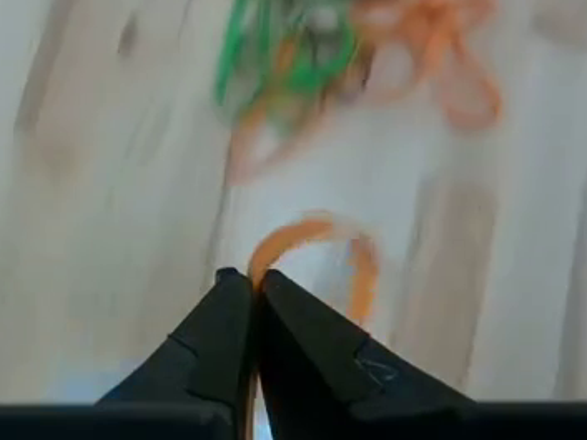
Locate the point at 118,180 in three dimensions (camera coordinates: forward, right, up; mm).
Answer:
(276, -93, 21)

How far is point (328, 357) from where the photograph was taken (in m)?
0.07

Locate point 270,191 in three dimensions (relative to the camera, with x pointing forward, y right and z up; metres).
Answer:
(0.289, -0.013, 0.015)

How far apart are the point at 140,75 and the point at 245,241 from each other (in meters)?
0.11

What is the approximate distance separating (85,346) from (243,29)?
0.19 m

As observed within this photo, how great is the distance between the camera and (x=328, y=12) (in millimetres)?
303

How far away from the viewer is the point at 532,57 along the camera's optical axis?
32.0cm

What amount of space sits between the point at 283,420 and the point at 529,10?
1.019 feet

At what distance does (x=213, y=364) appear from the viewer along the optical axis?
0.218 feet

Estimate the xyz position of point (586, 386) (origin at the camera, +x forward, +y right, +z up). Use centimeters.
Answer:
(31.1, 15.0, -8.6)

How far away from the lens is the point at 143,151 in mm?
279

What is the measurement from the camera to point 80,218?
0.888ft

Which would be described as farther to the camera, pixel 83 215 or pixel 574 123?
pixel 574 123

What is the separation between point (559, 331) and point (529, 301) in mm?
22

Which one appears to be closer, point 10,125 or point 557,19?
point 10,125

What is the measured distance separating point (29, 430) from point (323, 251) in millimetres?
260

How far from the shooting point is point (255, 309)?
89mm

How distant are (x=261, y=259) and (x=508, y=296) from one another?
13.2cm

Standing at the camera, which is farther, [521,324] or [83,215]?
[521,324]

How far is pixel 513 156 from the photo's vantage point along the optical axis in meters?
0.31

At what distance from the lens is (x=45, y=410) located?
34 millimetres
